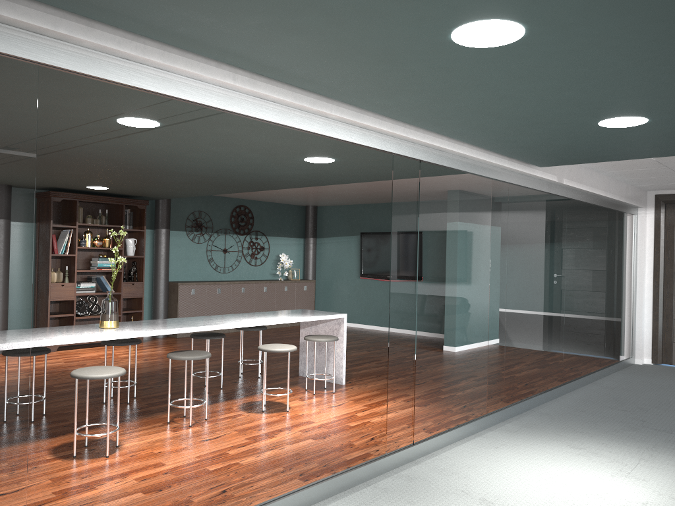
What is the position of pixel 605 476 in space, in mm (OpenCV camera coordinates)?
(1584, 1319, 3455)

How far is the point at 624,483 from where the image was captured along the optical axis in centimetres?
335

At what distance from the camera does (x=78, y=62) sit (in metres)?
2.03

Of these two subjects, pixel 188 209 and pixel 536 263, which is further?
pixel 188 209

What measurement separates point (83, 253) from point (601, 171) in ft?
21.3

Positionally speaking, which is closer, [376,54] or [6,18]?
[6,18]

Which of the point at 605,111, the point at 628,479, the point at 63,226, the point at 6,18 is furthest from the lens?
the point at 63,226

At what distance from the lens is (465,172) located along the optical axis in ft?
13.5

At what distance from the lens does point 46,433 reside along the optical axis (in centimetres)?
401

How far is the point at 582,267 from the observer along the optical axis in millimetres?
5937

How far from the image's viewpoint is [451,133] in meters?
3.59

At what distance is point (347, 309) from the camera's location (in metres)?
10.7

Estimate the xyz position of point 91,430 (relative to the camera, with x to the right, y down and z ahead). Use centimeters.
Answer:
(-172, 124, 409)

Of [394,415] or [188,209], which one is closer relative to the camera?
[394,415]

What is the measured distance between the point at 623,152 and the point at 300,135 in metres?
2.25

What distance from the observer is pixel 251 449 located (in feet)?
12.4

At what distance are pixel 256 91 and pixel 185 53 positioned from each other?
0.37 m

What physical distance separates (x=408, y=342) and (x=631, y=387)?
3545 mm

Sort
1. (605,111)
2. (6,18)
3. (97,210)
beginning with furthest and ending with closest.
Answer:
(97,210)
(605,111)
(6,18)

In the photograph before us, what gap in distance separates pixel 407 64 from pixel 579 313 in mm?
4359

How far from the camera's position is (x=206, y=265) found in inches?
375

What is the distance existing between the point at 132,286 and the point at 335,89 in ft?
20.0

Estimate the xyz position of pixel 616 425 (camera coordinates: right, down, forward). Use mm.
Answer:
(2173, 1342, 4551)
